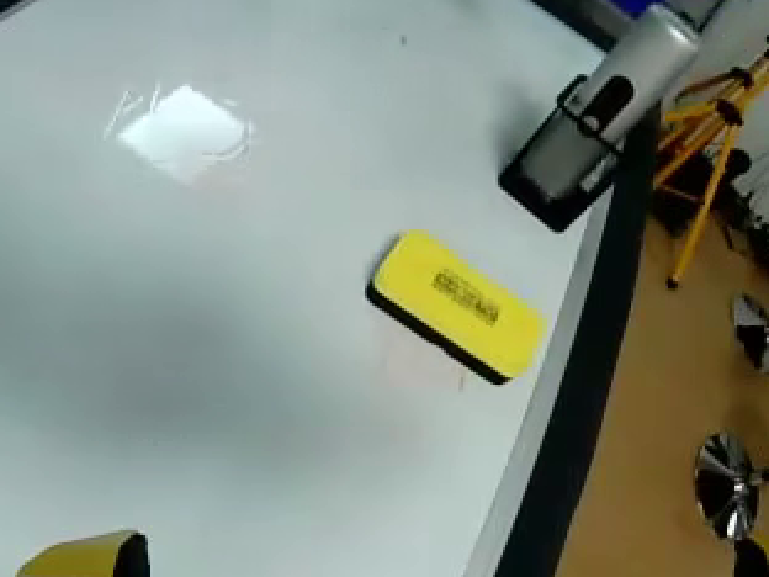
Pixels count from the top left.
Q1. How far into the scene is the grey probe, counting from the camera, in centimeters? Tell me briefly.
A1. The depth at the grey probe is 32cm.

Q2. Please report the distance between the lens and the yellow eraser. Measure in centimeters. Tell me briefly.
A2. The yellow eraser appears at a camera distance of 32cm.

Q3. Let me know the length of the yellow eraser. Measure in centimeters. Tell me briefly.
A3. Lengthwise, the yellow eraser comes in at around 11cm.

